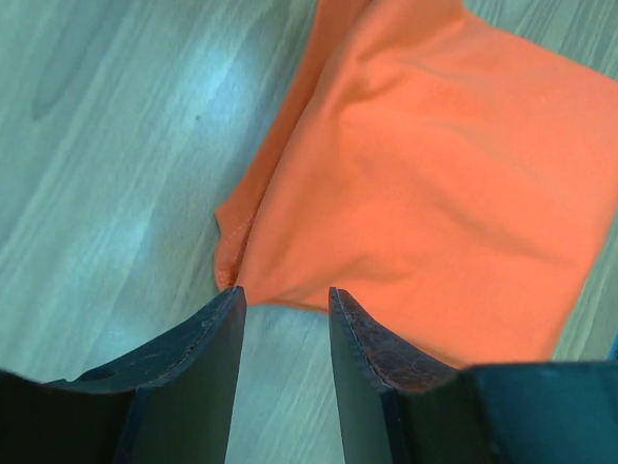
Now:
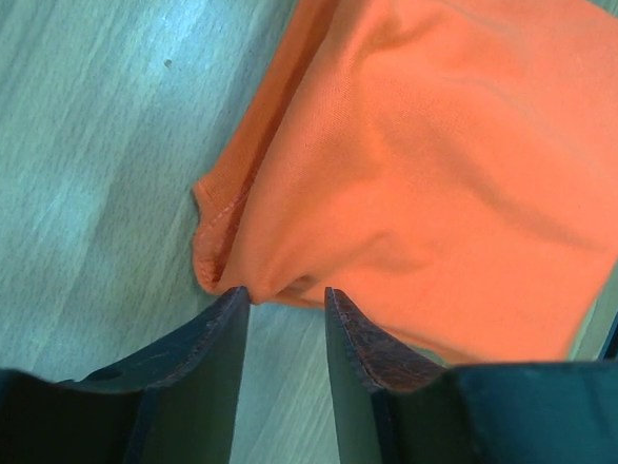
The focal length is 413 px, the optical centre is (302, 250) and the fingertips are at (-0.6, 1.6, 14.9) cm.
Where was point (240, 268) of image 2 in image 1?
[249, 275]
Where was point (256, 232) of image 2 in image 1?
[261, 245]
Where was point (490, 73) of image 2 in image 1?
[455, 116]
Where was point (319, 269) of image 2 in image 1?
[314, 278]
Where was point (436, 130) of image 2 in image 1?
[407, 163]
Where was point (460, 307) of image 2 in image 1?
[438, 313]
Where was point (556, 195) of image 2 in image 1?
[522, 217]
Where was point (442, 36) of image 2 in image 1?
[410, 90]
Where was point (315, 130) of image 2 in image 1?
[305, 165]
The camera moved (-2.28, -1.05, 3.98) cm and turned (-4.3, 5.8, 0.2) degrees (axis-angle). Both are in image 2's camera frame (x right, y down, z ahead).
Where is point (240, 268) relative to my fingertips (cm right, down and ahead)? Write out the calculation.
Match in image 1: (249, 275)
Lens distortion: small
Without the rotation = (249, 275) rotated by (4.3, -5.8, -0.2) degrees = (206, 244)
Parallax in x = 206 - 240 = -34 px
Pixels from centre = 206 - 302 = -96 px
Depth = (focal length * move right - pixels from centre * move ahead) / parallax = (413 * (-2.28) - (-96) * 3.98) / (-34) = (-941.64 - (-382.08)) / (-34) = -559.56 / (-34) = 16.5 cm
Right of the camera = (x - centre x) * depth / focal length = (240 - 302) * 16.5 / 413 = -2.5 cm
Down from the camera = (y - centre y) * depth / focal length = (268 - 250) * 16.5 / 413 = 0.7 cm
From the fingertips = (right, down, depth) - fingertips = (-2.5, 0.7, 16.5) - (-0.6, 1.6, 14.9) = (-1.9, -0.9, 1.6) cm
Between the fingers? no
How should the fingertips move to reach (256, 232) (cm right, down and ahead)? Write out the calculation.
Match in image 1: (261, 245)
Lens distortion: small
Without the rotation = (261, 245) rotated by (4.3, -5.8, -0.2) degrees = (218, 214)
Parallax in x = 218 - 256 = -38 px
Pixels from centre = 218 - 302 = -84 px
Depth = (focal length * move right - pixels from centre * move ahead) / parallax = (413 * (-2.28) - (-84) * 3.98) / (-38) = (-941.64 - (-334.32)) / (-38) = -607.32 / (-38) = 16.0 cm
Right of the camera = (x - centre x) * depth / focal length = (256 - 302) * 16.0 / 413 = -1.8 cm
Down from the camera = (y - centre y) * depth / focal length = (232 - 250) * 16.0 / 413 = -0.7 cm
From the fingertips = (right, down, depth) - fingertips = (-1.8, -0.7, 16.0) - (-0.6, 1.6, 14.9) = (-1.2, -2.3, 1.1) cm
Between the fingers? no
